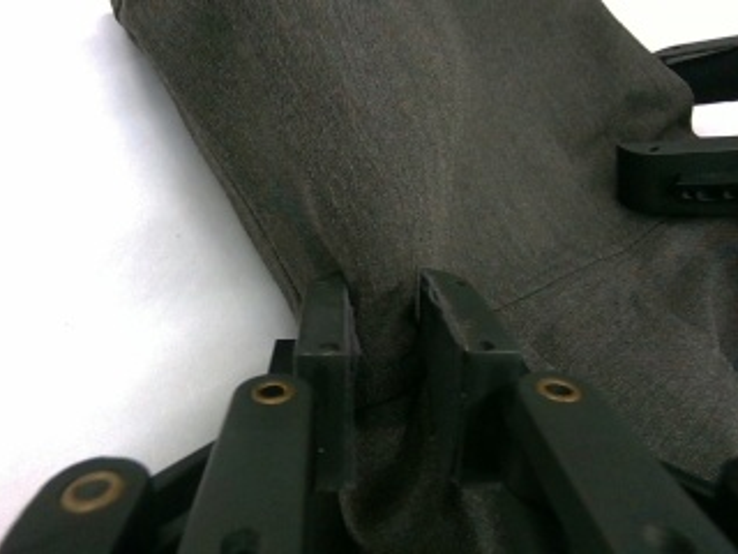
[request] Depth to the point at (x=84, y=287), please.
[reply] about 0.126 m
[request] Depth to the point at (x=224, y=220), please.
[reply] about 0.148 m
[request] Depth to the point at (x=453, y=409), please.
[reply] about 0.081 m
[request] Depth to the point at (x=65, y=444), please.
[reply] about 0.116 m
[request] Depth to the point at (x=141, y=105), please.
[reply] about 0.144 m
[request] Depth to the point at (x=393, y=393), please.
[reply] about 0.105 m
